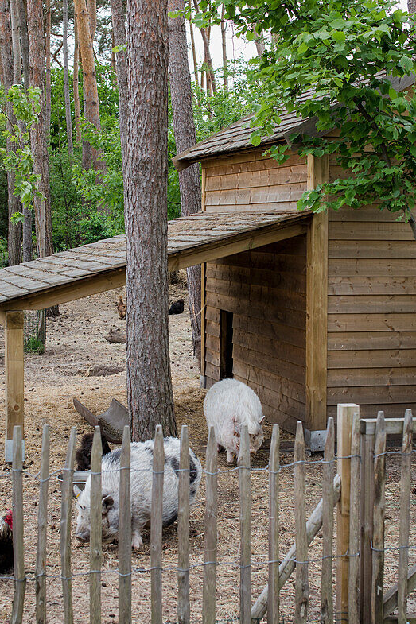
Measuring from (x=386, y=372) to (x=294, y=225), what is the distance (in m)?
2.03

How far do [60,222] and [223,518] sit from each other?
18.7 metres

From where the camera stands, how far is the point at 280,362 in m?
9.39

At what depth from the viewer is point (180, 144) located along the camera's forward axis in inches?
515

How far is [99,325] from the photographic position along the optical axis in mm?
18157

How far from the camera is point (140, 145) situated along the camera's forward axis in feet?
21.6

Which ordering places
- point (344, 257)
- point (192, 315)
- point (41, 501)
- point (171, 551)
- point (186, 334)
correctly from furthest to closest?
point (186, 334) > point (192, 315) > point (344, 257) > point (171, 551) > point (41, 501)

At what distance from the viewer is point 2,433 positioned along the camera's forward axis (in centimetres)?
903

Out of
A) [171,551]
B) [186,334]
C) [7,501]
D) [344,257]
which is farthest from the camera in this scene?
[186,334]

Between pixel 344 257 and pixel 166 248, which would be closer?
pixel 166 248

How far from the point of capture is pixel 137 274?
6.75m

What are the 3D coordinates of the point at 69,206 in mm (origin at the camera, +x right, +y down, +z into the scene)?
(-4573, -3495, 24024)

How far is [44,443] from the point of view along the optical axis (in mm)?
3419

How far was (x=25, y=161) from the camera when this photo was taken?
1224 cm

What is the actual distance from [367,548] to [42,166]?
13.2 metres

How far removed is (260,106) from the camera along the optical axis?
310 inches

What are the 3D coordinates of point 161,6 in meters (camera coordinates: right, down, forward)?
(-0.41, -2.72, 6.48)

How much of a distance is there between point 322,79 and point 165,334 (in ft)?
9.03

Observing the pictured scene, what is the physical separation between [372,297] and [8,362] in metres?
4.12

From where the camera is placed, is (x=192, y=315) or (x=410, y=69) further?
(x=192, y=315)

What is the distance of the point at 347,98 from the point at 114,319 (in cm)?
1292

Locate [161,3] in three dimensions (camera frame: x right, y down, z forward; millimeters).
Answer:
(-418, -2743, 6464)

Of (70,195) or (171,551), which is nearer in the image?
(171,551)
